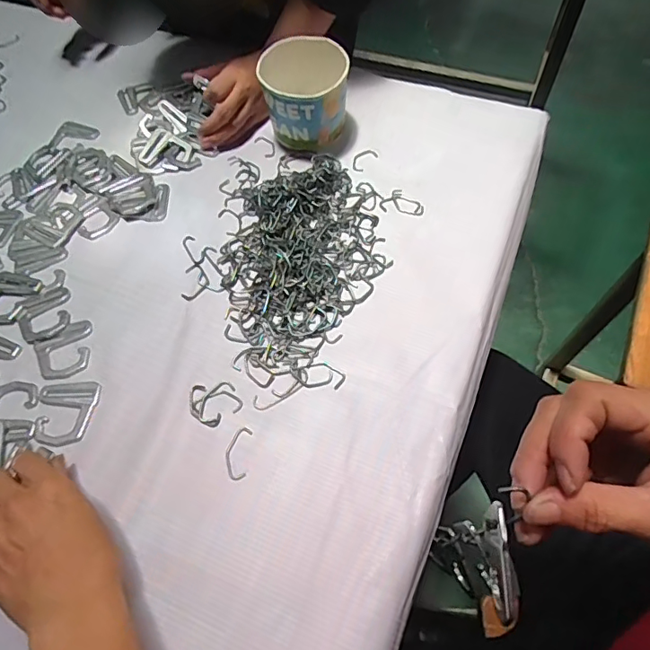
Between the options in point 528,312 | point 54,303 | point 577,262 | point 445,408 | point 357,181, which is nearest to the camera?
point 445,408

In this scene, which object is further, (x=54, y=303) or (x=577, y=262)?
(x=577, y=262)

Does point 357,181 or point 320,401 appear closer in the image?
point 320,401

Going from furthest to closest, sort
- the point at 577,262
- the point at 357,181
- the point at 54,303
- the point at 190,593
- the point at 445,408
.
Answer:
the point at 577,262, the point at 357,181, the point at 54,303, the point at 445,408, the point at 190,593

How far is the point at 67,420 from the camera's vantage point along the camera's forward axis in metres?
0.39

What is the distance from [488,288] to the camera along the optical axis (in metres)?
0.45

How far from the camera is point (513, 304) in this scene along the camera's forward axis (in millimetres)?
1388

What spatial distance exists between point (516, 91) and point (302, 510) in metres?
1.40

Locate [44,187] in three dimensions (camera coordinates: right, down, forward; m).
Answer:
(-0.297, -0.146, 0.528)

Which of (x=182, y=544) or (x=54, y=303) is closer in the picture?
(x=182, y=544)

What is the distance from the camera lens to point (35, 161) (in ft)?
1.79

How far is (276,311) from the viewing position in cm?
43.3

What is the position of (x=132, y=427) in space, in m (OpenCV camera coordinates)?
(-0.150, 0.080, 0.388)

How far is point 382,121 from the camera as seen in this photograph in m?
0.56

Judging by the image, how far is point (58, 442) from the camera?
38.3cm

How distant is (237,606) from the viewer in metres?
0.32

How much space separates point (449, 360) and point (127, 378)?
0.866ft

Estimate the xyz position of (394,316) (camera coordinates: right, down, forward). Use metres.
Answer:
(0.061, -0.007, 0.434)

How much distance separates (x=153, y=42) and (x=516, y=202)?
1.647 ft

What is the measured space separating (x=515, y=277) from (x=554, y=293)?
12.6cm

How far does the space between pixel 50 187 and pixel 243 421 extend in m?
0.35

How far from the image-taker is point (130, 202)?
50.6 cm

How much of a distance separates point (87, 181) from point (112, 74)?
195 mm
